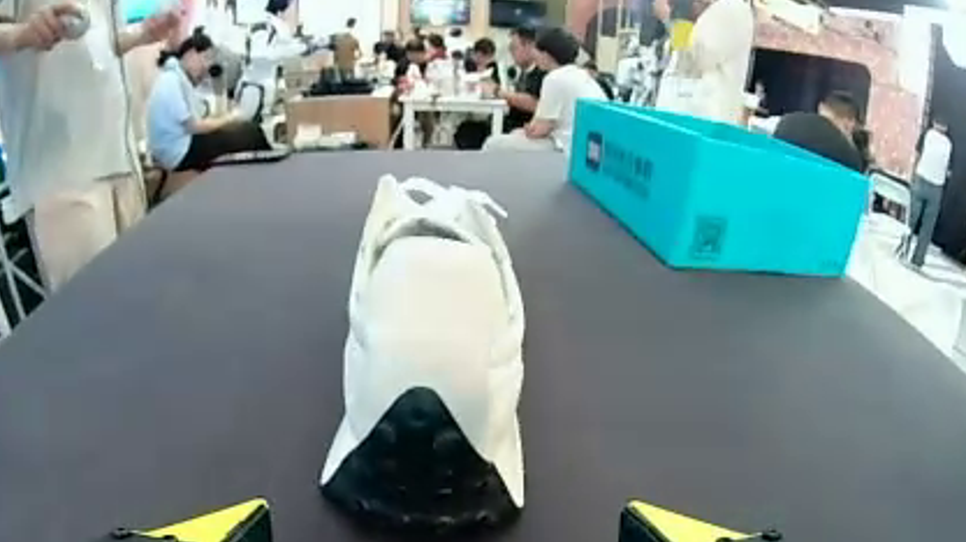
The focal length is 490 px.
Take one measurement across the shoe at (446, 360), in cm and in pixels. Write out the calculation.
True span ≈ 6.8 cm
Edges: (345, 344), (521, 373)
Span in the image = √((521 − 345)² + (373 − 344)²) = 178 px
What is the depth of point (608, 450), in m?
0.246
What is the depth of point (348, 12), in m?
5.318
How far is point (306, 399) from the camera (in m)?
0.274
